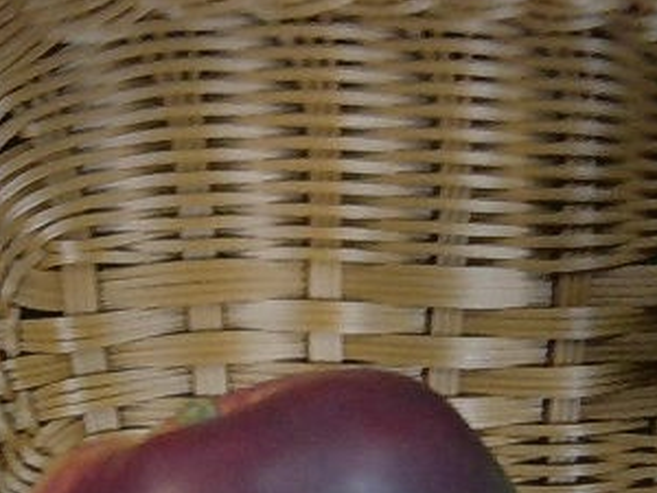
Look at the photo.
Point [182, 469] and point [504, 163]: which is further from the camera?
point [504, 163]
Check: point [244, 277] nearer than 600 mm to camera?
yes
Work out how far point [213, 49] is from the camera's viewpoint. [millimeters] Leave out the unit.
257
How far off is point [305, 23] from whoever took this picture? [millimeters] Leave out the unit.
262
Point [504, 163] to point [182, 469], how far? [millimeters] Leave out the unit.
162
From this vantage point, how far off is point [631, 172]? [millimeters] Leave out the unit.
278
